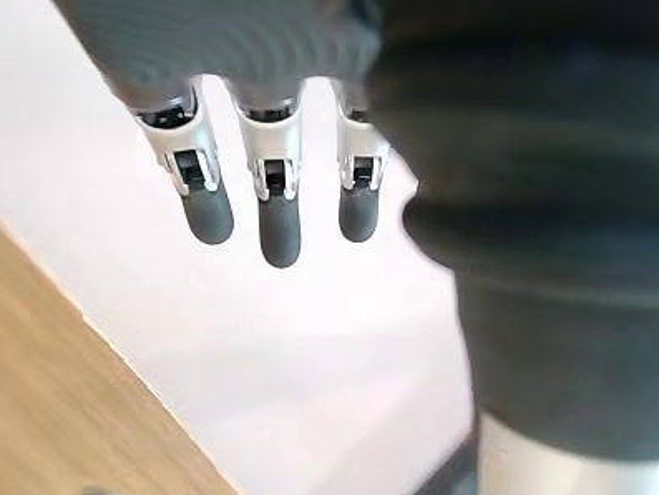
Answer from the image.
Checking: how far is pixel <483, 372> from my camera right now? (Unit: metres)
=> 0.060 m.
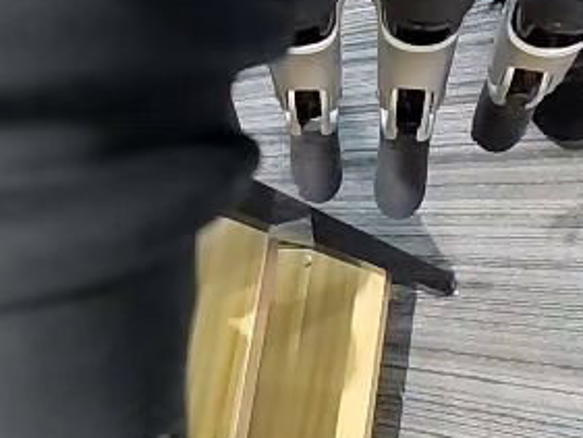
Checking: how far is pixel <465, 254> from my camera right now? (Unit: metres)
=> 0.623 m.
